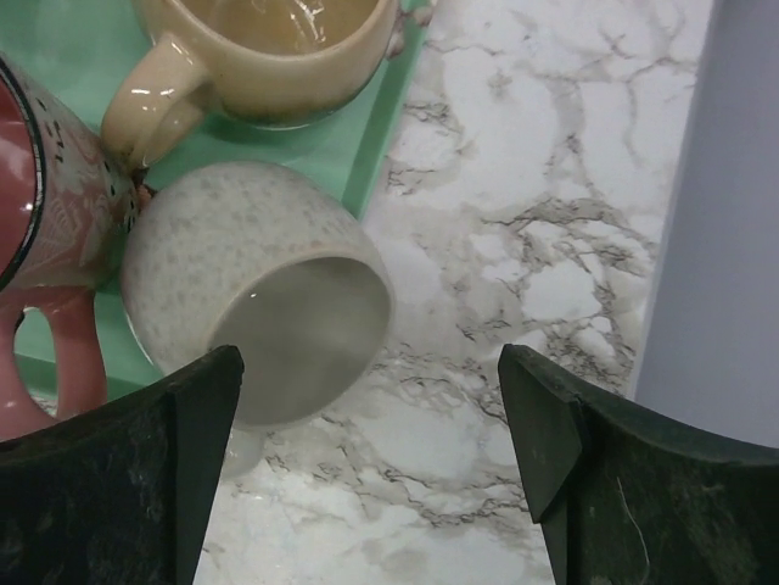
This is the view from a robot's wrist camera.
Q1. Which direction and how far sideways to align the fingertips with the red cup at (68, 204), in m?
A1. 0.080 m to the left

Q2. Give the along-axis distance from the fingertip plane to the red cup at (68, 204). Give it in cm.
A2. approximately 2.1 cm

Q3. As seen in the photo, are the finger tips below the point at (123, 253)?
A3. yes

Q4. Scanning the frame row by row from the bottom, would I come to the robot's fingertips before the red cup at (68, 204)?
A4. yes

